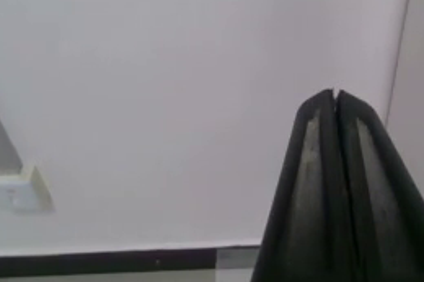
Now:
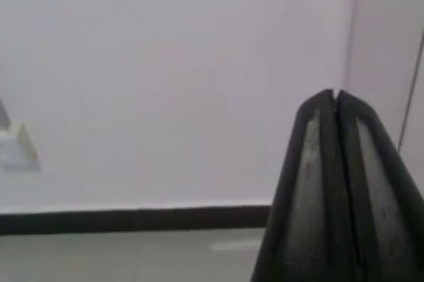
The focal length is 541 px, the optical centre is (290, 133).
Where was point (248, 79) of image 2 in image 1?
[279, 118]
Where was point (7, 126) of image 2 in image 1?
[19, 170]
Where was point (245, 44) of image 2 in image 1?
[277, 83]
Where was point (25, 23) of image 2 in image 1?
[38, 64]
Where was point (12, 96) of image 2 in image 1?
[23, 139]
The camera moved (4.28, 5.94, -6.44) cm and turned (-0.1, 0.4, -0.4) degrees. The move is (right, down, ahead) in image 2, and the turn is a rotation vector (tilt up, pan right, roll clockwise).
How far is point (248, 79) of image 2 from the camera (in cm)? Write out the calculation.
Same point in image 1: (279, 118)
Lens distortion: small
Corrected for the turn = (279, 118) rotated by (0.1, -0.4, 0.4) degrees = (275, 117)
Shift in y = 117 - 79 = 38 px
Pixels from centre = 117 - 133 = -16 px
Depth = (focal length × move down - pixels from centre × move ahead) / shift = (541 × 5.94 - (-16) × (-6.44)) / 38 = (3213.54 - 103.04) / 38 = 3110.5 / 38 = 81.9 cm
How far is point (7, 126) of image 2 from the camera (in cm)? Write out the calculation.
Same point in image 1: (19, 170)
Lens distortion: small
Corrected for the turn = (19, 170) rotated by (0.1, -0.4, 0.4) degrees = (14, 167)
Shift in y = 167 - 126 = 41 px
Pixels from centre = 167 - 133 = 34 px
Depth = (focal length × move down - pixels from centre × move ahead) / shift = (541 × 5.94 - 34 × (-6.44)) / 41 = (3213.54 - (-218.96)) / 41 = 3432.5 / 41 = 83.7 cm
